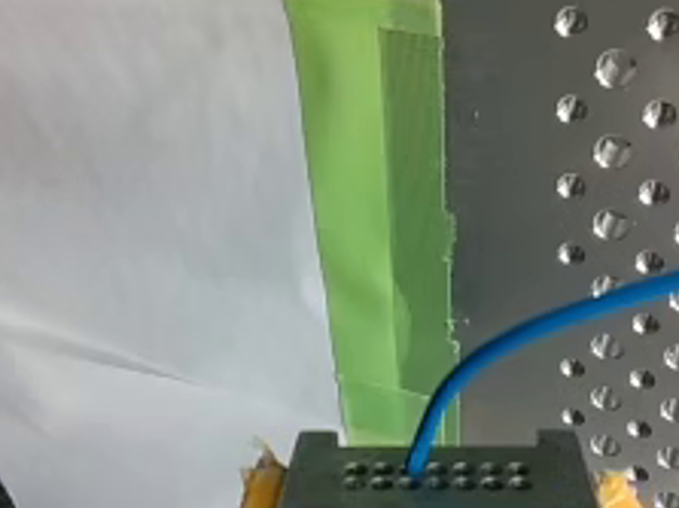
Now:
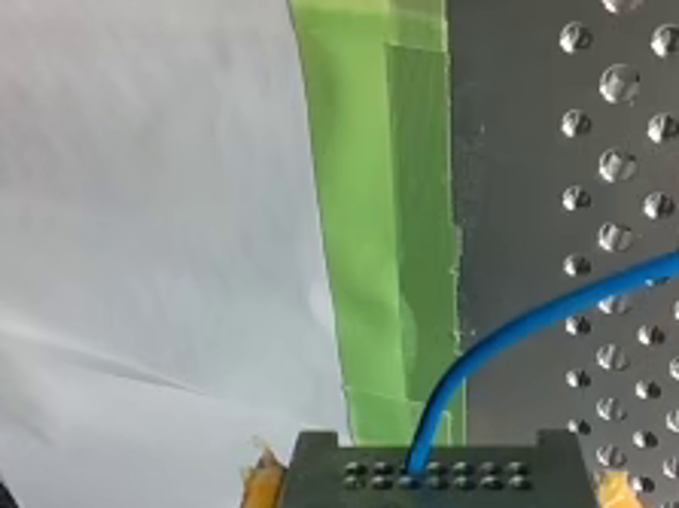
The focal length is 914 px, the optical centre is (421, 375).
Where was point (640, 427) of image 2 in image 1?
[634, 416]
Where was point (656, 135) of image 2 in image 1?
[651, 121]
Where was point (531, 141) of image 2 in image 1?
[526, 128]
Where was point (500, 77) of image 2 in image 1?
[494, 62]
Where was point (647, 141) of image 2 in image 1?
[642, 127]
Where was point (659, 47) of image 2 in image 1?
[655, 31]
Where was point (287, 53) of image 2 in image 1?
[279, 37]
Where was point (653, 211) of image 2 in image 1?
[648, 198]
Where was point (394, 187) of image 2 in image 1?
[387, 173]
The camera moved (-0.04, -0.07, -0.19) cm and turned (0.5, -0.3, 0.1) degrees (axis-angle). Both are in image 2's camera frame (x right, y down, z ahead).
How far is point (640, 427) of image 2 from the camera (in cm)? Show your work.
In image 1: (634, 416)
Lens distortion: small
Without the rotation = (634, 416) rotated by (-0.5, 0.3, -0.1) degrees = (639, 424)
Shift in y = 424 - 427 = -3 px, too small to triangulate
Depth by eye ~ 27.4 cm
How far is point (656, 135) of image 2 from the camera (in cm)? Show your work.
In image 1: (651, 121)
Lens distortion: small
Without the rotation = (651, 121) rotated by (-0.5, 0.3, -0.1) degrees = (655, 129)
Shift in y = 129 - 135 = -6 px, too small to triangulate
Depth by eye ~ 21.3 cm
